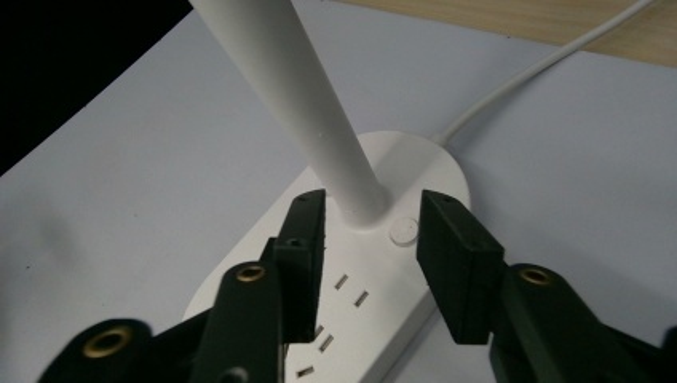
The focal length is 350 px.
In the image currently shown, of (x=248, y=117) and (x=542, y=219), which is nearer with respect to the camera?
(x=542, y=219)

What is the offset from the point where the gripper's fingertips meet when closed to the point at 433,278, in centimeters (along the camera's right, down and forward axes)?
(1.7, 1.5, -1.9)

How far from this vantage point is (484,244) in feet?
0.241

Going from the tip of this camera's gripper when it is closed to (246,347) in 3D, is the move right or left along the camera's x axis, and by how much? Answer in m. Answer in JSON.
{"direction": "left", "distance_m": 0.022}

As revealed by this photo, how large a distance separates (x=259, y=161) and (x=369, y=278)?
0.146 meters

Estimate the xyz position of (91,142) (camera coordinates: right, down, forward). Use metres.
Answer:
(-0.267, -0.054, 0.374)

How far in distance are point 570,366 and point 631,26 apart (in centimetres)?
24.7

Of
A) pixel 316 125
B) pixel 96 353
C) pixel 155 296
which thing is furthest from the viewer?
pixel 155 296

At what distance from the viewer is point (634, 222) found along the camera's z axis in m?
0.157

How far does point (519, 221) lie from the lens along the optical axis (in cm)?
17.6

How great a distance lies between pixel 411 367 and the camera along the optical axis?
160 millimetres

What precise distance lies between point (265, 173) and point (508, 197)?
162 mm

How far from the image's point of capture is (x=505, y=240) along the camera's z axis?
174 mm

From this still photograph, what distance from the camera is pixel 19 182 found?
0.388m

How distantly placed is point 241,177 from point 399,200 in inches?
5.51

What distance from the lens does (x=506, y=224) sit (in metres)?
0.177

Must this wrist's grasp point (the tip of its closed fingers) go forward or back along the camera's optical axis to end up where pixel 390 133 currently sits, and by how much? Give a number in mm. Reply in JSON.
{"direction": "forward", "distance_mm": 83}

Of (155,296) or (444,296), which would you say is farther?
(155,296)

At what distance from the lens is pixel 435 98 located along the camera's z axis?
234 millimetres

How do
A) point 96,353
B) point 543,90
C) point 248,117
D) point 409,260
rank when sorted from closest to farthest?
1. point 96,353
2. point 409,260
3. point 543,90
4. point 248,117

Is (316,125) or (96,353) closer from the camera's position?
(96,353)

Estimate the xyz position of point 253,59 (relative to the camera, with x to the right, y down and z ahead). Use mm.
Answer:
(-23, -36, 94)

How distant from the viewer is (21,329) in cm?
26.7

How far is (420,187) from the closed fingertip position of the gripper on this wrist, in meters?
0.068

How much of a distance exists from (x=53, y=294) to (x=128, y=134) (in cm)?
16.3

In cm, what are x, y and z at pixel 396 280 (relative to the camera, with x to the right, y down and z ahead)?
(2.6, 3.8, 15.2)

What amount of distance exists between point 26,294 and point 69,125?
0.721 feet
